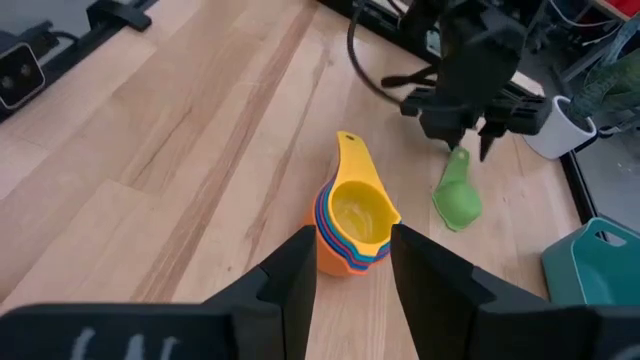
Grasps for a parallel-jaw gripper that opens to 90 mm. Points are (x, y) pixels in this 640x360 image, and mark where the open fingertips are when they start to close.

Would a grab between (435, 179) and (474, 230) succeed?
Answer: Yes

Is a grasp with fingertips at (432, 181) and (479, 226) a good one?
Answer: Yes

